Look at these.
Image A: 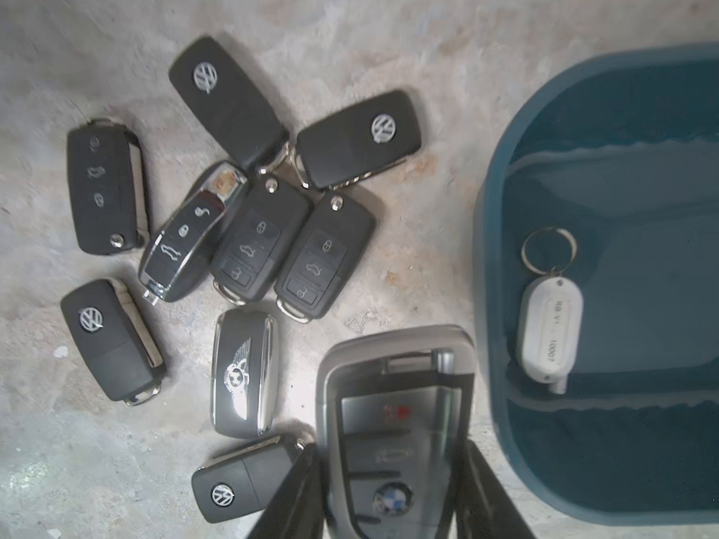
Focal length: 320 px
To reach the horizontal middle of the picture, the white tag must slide left.
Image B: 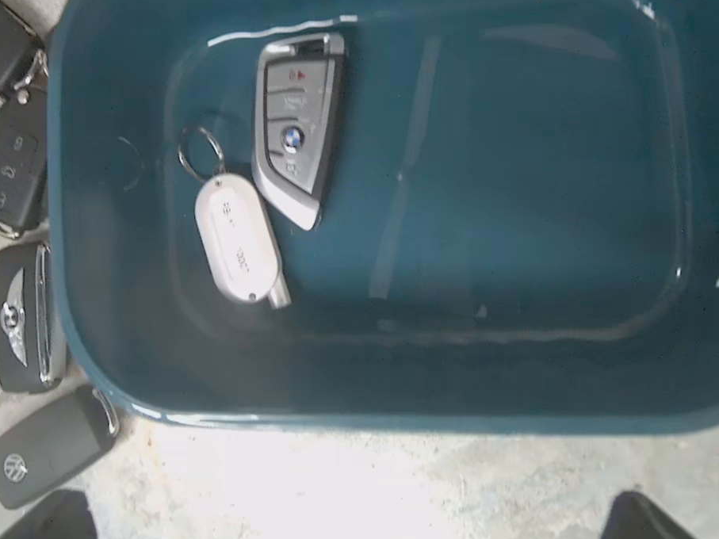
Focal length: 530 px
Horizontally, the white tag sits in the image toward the left.
